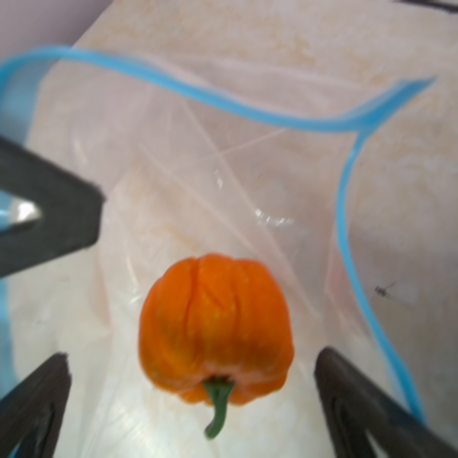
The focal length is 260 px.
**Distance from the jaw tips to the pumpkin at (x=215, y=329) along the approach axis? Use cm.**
approximately 1 centimeter

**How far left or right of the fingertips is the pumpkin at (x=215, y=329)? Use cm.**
right: 1 centimeter

